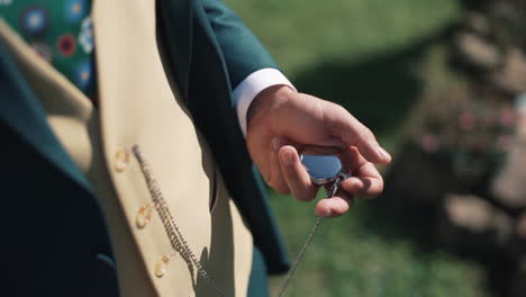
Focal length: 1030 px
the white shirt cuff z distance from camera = 115 cm
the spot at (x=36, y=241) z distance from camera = 95 cm
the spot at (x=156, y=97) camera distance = 101 cm
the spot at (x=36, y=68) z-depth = 91 cm
